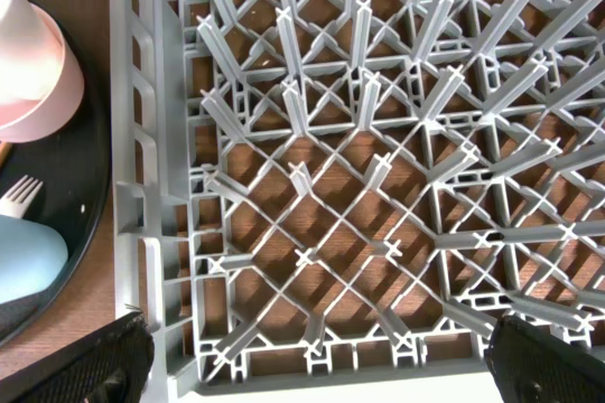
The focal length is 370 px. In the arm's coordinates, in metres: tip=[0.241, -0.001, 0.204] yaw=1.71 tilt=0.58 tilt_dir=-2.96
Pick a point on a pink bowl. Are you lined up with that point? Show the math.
Pink bowl: pixel (19, 122)
Spot straight below the gripper: (328, 280)
Offset right in the picture ≈ -0.234 m
Offset up in the picture ≈ 0.117 m
Picture right, in the arm's axes = (cos(yaw), sin(yaw)) = (cos(1.71), sin(1.71)) = (-0.139, 0.990)
Picture up, in the arm's axes = (-sin(yaw), cos(yaw)) = (-0.990, -0.139)
Move = offset right × picture right + offset up × picture up = -0.234 × (-0.139, 0.990) + 0.117 × (-0.990, -0.139) = (-0.083, -0.248) m
Target = tip + move = (0.241, -0.001) + (-0.083, -0.248) = (0.158, -0.249) m
Length of the move = √((-0.083)² + (-0.248)²) = 0.262 m
Lined up (within 0.02 m)? 0.262 ≥ 0.02, so no
